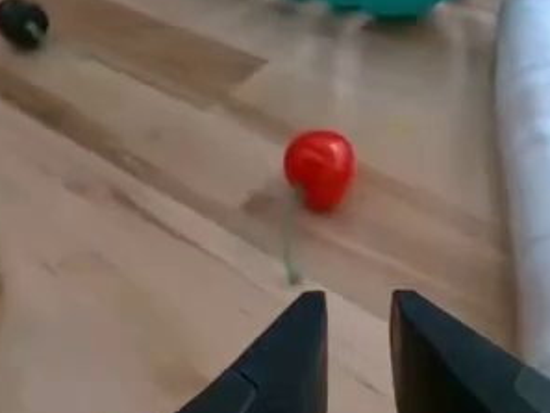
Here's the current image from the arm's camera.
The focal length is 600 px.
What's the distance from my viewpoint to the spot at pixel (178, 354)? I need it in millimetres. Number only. 177
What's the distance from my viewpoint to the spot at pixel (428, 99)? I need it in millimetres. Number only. 247
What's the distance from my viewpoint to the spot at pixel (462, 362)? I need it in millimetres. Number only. 74
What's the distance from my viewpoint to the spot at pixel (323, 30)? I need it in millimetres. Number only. 291
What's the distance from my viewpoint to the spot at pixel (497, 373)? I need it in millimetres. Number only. 71
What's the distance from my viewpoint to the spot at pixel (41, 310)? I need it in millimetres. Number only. 194
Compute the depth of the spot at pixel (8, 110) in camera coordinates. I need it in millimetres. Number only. 271
